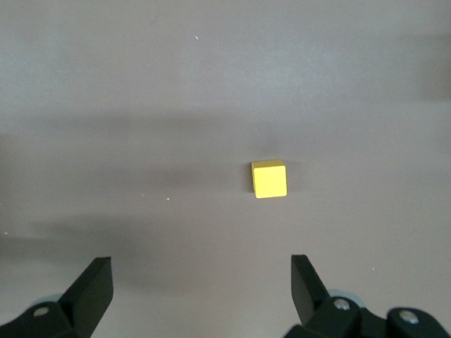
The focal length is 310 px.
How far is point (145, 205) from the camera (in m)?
0.539
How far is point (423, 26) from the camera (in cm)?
47.1
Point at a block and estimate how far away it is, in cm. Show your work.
Position in the image: (269, 180)
Edges: (252, 180), (286, 177)
Size in pixels = √((286 - 252)² + (180 - 177)²) = 34 px
Actual size ≈ 5.4 cm
Depth = focal length · actual size / size in pixels = 310 · 5.4 / 34 = 49.2 cm
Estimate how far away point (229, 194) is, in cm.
53.1
